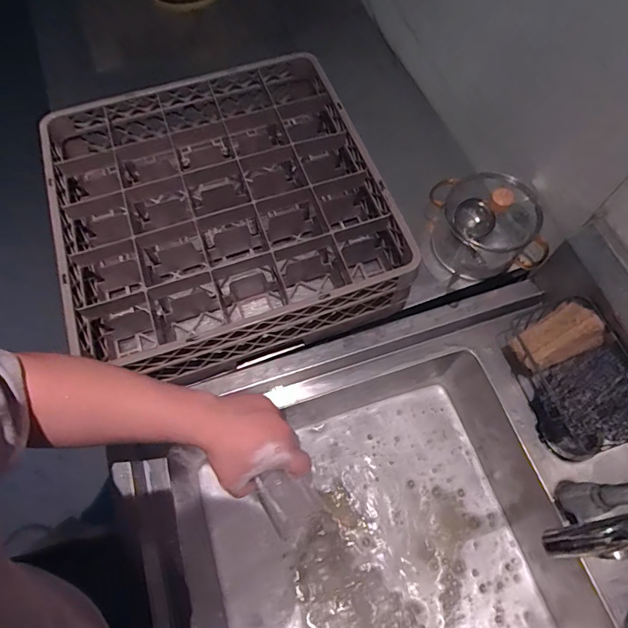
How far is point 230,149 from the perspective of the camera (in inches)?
34.83

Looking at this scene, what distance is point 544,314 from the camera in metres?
0.671

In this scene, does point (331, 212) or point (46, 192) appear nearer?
point (46, 192)

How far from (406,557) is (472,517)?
0.141 metres

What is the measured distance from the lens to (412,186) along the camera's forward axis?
4.226 ft

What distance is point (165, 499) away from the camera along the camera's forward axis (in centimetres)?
60.2

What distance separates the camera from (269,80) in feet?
2.821

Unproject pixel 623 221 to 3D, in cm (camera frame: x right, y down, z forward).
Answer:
(42.1, -12.6, 60.6)

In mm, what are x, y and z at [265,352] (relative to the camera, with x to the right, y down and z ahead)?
(-78, 62, 718)

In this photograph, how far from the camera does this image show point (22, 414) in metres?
0.376

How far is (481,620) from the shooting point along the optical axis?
0.739m

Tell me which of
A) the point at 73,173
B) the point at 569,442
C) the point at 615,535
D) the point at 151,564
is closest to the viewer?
the point at 615,535

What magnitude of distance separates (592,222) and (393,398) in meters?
0.456

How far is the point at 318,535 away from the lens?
784 millimetres

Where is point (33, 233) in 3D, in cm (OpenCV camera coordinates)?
(-40.7, -11.6, 64.6)

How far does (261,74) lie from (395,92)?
428mm

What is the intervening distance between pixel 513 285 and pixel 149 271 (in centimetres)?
62.8

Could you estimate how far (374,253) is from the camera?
2.529 ft

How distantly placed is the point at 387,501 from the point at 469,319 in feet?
1.187

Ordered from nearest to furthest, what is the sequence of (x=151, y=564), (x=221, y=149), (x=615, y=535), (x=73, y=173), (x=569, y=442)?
(x=615, y=535)
(x=151, y=564)
(x=569, y=442)
(x=73, y=173)
(x=221, y=149)

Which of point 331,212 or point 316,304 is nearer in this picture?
point 316,304

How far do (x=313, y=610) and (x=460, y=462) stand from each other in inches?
14.35
